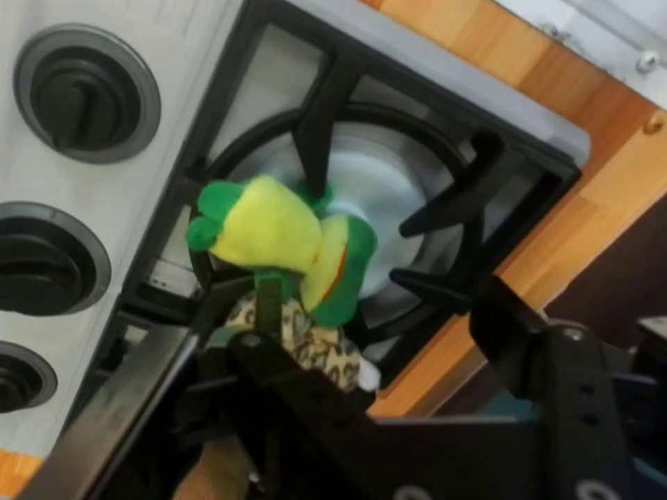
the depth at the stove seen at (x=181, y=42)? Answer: 165 mm
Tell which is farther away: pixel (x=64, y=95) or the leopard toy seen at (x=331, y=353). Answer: the leopard toy seen at (x=331, y=353)
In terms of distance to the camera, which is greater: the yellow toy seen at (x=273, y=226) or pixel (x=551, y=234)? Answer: pixel (x=551, y=234)
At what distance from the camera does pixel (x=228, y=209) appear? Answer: 164 mm
